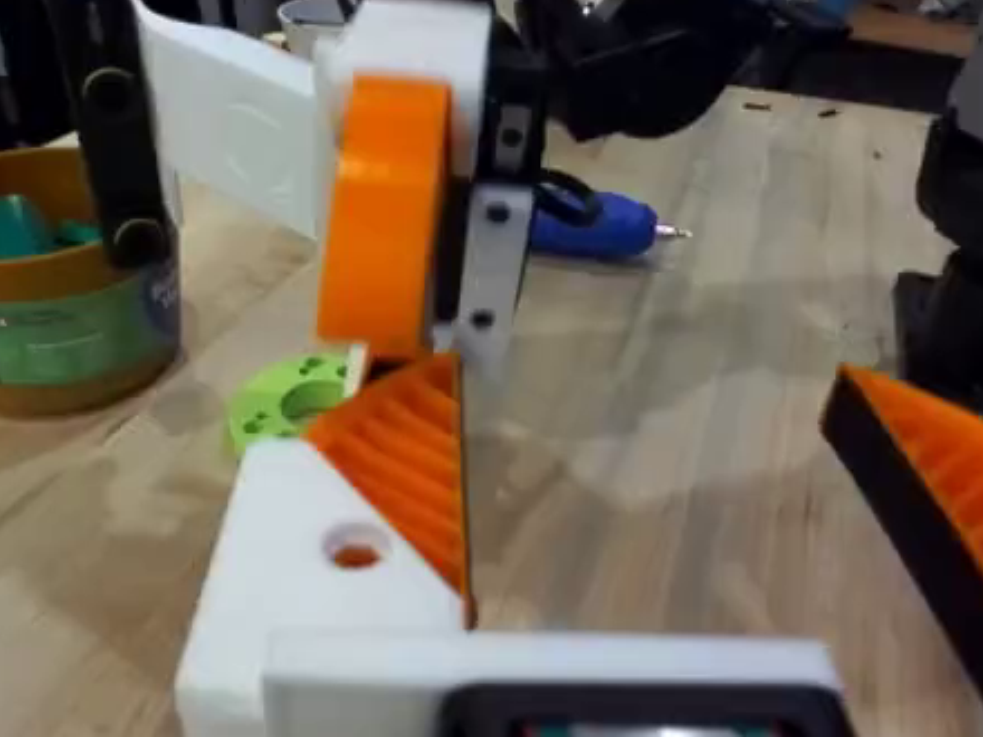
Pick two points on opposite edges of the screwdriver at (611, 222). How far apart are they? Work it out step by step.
Actual size ~ 4.6 cm
Edge pixels: (611, 193), (611, 260)
Size in the image = 260 - 193 = 67 px
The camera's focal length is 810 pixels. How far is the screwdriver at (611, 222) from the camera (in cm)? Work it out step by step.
Distance from the camera = focal length * actual size / size in the image = 810 * 4.6 / 67 = 55.6 cm
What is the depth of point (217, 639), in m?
0.118
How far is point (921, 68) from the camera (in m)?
1.662
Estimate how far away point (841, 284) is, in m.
0.561
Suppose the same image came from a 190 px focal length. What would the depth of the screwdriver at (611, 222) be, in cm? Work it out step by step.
Distance from the camera = focal length * actual size / size in the image = 190 * 4.6 / 67 = 13.0 cm
